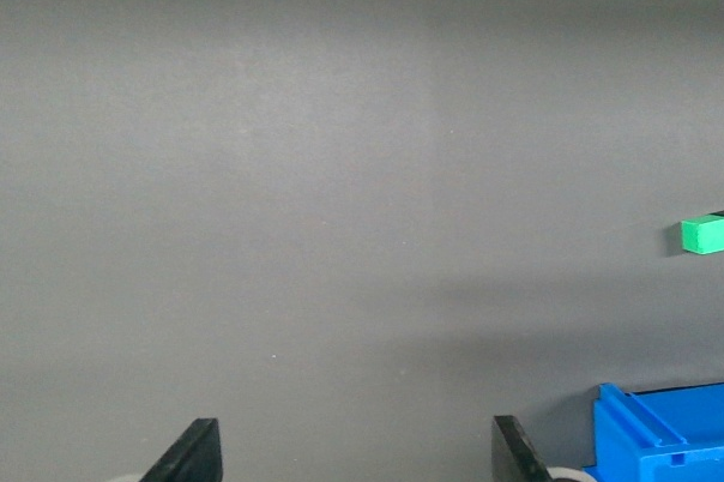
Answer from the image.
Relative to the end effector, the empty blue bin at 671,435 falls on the right.
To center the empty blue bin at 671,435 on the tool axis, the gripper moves 30.2 centimetres to the right and 13.2 centimetres down.
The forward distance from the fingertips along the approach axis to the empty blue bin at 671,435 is 29.9 centimetres.
